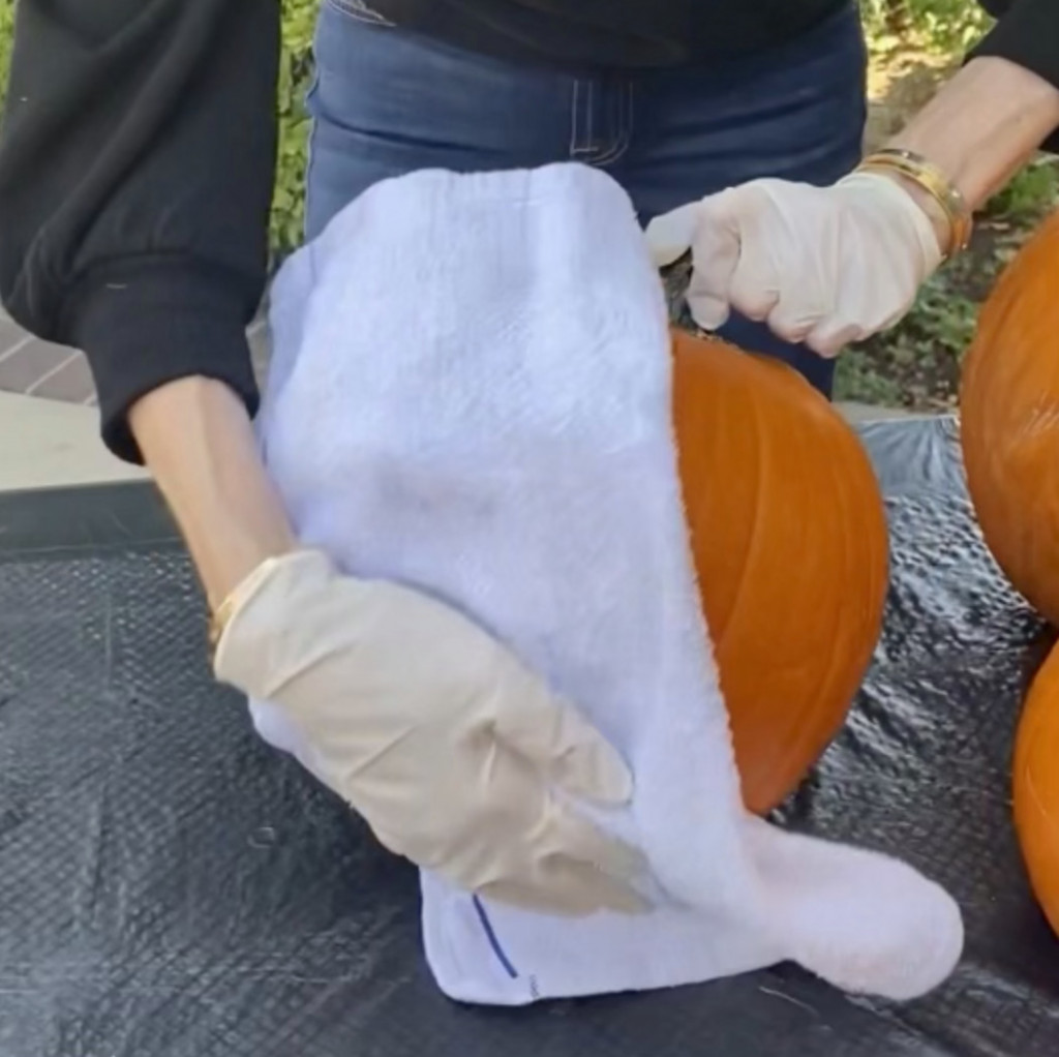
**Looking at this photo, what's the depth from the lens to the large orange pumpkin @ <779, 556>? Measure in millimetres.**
1263 mm

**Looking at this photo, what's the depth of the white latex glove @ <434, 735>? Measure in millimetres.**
1114 mm

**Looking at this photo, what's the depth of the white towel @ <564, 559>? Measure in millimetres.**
1125 mm

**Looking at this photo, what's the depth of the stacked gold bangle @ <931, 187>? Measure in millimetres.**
1338 mm

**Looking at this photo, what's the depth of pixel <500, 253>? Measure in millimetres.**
1161 mm

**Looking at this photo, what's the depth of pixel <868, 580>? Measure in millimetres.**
1303 mm

